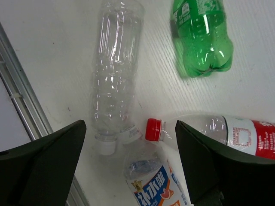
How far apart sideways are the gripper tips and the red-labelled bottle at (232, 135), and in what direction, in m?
right: 0.124 m
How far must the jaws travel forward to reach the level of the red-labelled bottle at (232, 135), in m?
0.022 m
